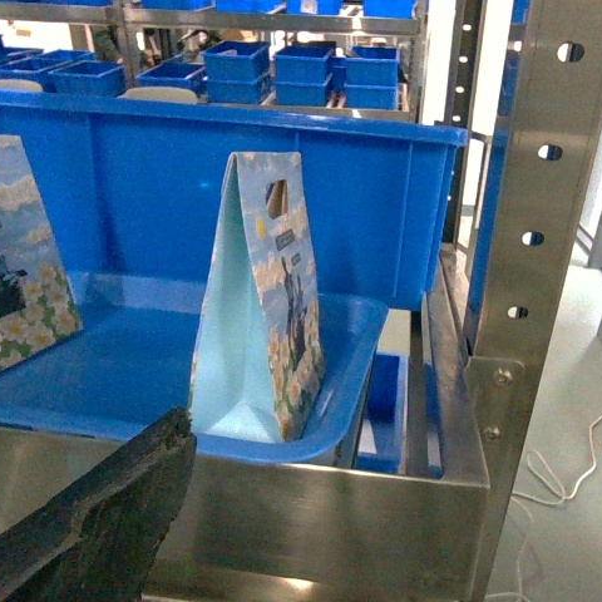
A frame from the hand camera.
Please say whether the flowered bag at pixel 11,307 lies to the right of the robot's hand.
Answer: no
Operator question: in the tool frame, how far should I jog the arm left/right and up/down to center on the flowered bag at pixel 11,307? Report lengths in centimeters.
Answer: Move the gripper 24.8 centimeters left and 9.9 centimeters down.
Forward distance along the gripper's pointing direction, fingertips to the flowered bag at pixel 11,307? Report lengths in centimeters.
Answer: 21.8 centimeters or so.
